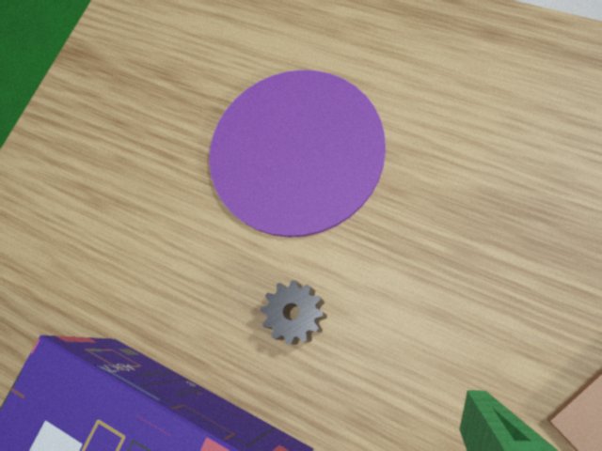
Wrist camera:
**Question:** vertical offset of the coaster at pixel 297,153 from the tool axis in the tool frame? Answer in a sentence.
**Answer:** For the arm to point straight at the coaster, its up/down shift in the gripper's own frame is 1.7 centimetres up.

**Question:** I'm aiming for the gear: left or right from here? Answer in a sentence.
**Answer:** Measured against the claw, the gear lies right.

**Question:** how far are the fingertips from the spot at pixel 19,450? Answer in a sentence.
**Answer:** Measured from the fingertips, the spot at pixel 19,450 is 11.0 centimetres away.

